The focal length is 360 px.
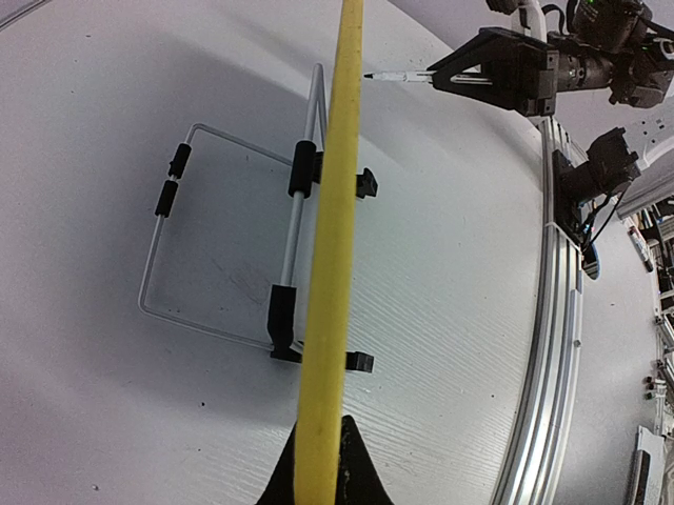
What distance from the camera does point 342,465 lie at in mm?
67

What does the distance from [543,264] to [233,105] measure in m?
0.44

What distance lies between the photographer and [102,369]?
0.19m

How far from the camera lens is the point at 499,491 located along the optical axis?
0.28 m

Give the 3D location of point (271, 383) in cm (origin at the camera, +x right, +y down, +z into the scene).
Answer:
(-4.0, 9.6, 23.7)

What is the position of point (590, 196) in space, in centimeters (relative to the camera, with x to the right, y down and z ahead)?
(43.3, -8.3, 48.0)

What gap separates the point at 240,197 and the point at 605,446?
595 millimetres

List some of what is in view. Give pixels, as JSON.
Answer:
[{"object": "wire stand", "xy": [211, 226]}]

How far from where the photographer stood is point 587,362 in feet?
1.30

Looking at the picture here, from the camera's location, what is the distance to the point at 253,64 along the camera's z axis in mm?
341

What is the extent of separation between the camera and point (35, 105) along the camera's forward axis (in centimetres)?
22.4

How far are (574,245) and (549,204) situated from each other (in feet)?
0.26

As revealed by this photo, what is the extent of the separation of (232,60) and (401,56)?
0.27m

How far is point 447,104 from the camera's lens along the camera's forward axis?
0.47 m

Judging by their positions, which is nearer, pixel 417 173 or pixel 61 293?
pixel 61 293

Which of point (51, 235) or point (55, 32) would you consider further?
point (55, 32)

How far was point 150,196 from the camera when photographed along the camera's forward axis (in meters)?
0.25

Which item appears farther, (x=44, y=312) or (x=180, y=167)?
(x=180, y=167)
